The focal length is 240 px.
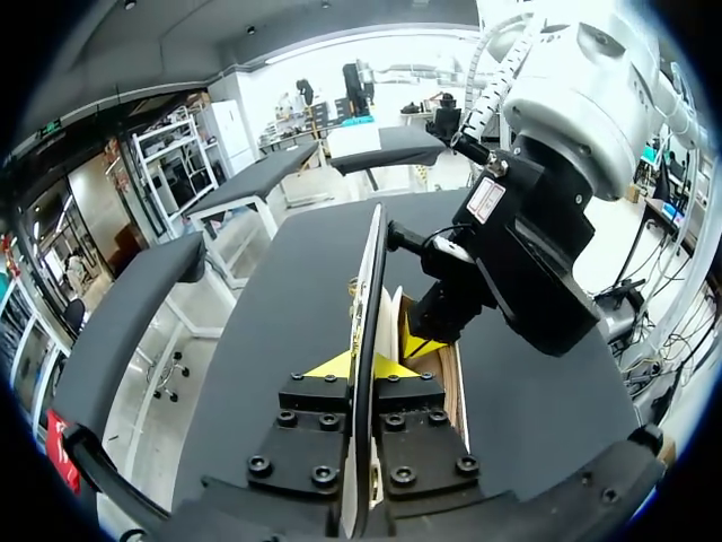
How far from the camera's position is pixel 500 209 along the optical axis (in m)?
0.109

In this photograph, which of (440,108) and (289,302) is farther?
(440,108)

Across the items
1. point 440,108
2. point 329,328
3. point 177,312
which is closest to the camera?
point 329,328

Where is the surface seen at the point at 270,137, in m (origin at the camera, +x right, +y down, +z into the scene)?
(-2.060, -2.993, 4.568)

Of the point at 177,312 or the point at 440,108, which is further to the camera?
the point at 440,108

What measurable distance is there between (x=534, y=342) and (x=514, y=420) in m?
0.229

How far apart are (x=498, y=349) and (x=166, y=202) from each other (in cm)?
331.6

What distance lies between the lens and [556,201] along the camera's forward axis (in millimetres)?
83

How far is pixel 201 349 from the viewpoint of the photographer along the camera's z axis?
133.8 cm

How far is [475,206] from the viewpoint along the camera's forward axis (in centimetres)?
13.3

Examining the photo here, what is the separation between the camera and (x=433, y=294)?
0.171m

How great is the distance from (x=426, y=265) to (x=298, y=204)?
3.196m

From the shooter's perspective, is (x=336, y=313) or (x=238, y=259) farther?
(x=238, y=259)

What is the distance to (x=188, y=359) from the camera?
1272 mm

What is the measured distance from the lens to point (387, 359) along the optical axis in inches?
4.06

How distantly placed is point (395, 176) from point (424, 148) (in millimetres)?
1767

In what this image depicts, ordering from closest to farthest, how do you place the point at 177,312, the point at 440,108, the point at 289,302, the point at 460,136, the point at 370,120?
1. the point at 460,136
2. the point at 289,302
3. the point at 177,312
4. the point at 370,120
5. the point at 440,108

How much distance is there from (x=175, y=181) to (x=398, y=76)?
3.196m

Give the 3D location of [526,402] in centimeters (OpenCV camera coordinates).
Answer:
(21.3, 17.2, 21.6)

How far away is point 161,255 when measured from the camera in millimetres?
857

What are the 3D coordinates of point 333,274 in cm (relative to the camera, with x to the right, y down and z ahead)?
(-5.7, 1.3, 49.4)

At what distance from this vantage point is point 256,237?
2553mm

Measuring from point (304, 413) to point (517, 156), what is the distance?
0.531 ft
